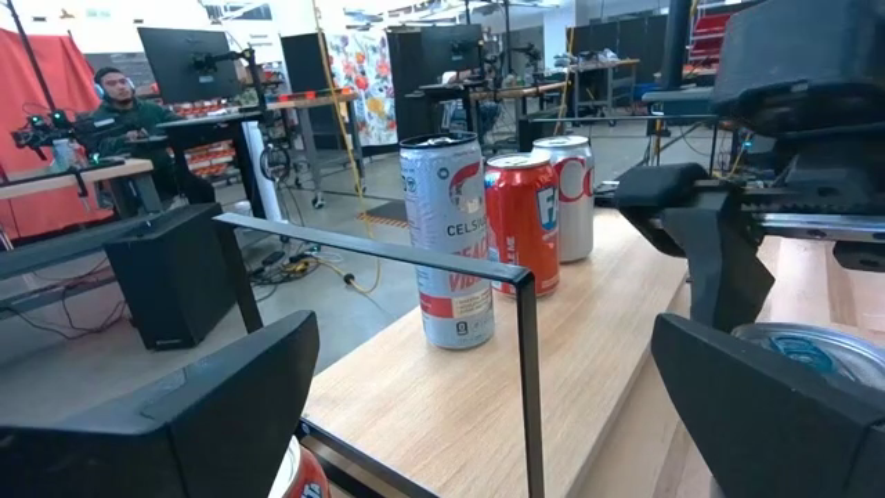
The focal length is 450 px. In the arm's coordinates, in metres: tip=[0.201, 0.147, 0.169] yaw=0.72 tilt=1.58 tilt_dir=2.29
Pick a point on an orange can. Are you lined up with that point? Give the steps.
Orange can: pixel (520, 174)
Where the gripper would land, going straight down: below the picture
Error right in the picture ≈ 0.050 m
Error up in the picture ≈ 0.281 m
Picture right, in the arm's axes = (cos(yaw), sin(yaw)) = (cos(0.72), sin(0.72)) = (0.752, 0.659)
Picture up, in the arm's axes = (-sin(yaw), cos(yaw)) = (-0.659, 0.752)
Move = error right × picture right + error up × picture up = 0.050 × (0.752, 0.659) + 0.281 × (-0.659, 0.752) = (-0.148, 0.244) m
Goal = tip + move = (0.201, 0.147) + (-0.148, 0.244) = (0.053, 0.391) m
Distance to move = √((-0.148)² + 0.244²) = 0.285 m
Lined up (within 0.02 m)? 0.285 ≥ 0.02, so no
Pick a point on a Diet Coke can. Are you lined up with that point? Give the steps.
Diet Coke can: pixel (563, 150)
Where the gripper would land, going straight down: below the picture
Error right in the picture ≈ 0.102 m
Error up in the picture ≈ 0.348 m
Picture right, in the arm's axes = (cos(yaw), sin(yaw)) = (cos(0.72), sin(0.72)) = (0.752, 0.659)
Picture up, in the arm's axes = (-sin(yaw), cos(yaw)) = (-0.659, 0.752)
Move = error right × picture right + error up × picture up = 0.102 × (0.752, 0.659) + 0.348 × (-0.659, 0.752) = (-0.153, 0.329) m
Goal = tip + move = (0.201, 0.147) + (-0.153, 0.329) = (0.048, 0.476) m
Distance to move = √((-0.153)² + 0.329²) = 0.363 m
Lined up (within 0.02 m)? 0.363 ≥ 0.02, so no
